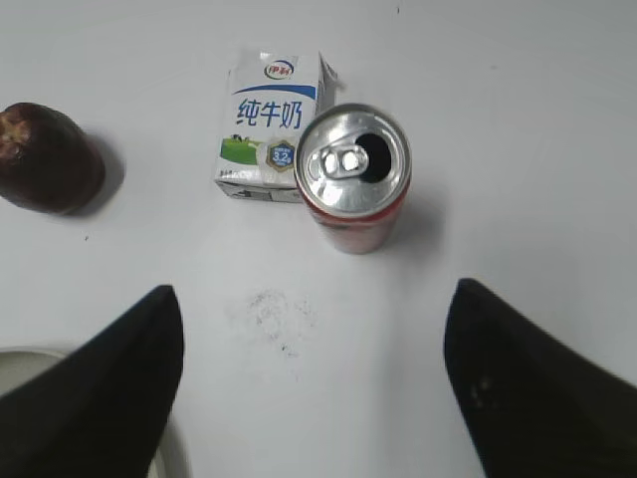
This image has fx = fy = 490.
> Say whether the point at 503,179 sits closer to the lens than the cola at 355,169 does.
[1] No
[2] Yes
[1] No
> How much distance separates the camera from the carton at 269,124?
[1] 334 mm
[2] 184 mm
[1] 334 mm
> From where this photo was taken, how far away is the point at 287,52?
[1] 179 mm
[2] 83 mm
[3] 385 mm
[3] 385 mm
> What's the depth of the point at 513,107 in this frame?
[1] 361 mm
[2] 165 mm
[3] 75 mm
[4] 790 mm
[1] 361 mm
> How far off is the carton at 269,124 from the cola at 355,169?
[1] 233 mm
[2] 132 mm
[2] 132 mm
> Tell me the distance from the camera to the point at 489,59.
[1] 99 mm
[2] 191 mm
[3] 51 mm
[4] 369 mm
[4] 369 mm
